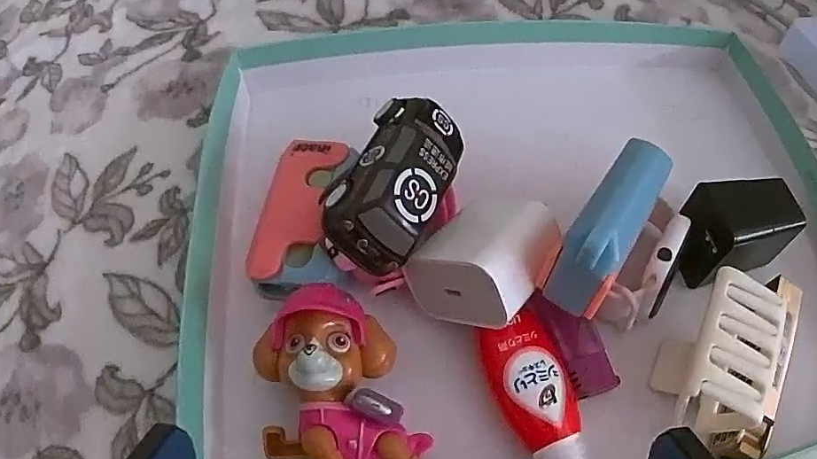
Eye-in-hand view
If someone slid the black adapter over to the red tube, would it travel up or down in the frame?
Down.
Imagine someone sliding the white charger cube at (483, 266) over to the coral case at (288, 213). Right or left, in the image?
Left.
Moving the teal-rimmed white tray at (210, 142) toward the red tube: is that a move to the left or to the right in this view?
Right.
Toward the red tube, does the black toy car need to move up or down in the image?
Down.
